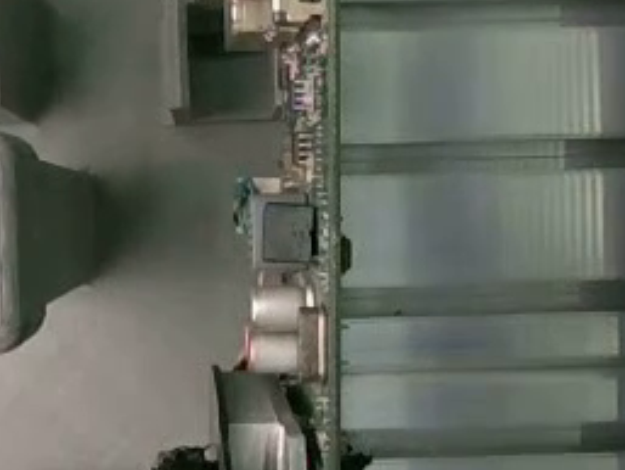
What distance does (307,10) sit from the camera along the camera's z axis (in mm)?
132

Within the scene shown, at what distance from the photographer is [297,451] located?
13.0 cm

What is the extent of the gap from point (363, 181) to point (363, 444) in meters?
0.073

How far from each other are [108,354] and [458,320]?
0.097 metres

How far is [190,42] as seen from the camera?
234 mm

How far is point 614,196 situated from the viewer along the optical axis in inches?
10.75

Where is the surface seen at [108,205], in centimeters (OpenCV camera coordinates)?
(-5.6, -0.8, 25.7)

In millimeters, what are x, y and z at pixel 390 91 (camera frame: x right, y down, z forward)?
(21, -40, 268)

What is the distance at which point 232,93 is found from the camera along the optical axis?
24.7cm

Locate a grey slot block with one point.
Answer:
(210, 66)

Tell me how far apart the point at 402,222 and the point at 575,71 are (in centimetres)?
6.3

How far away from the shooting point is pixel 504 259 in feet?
0.892

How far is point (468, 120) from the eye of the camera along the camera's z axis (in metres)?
0.270

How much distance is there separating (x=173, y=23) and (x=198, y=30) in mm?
13

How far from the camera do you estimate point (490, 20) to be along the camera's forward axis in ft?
0.882
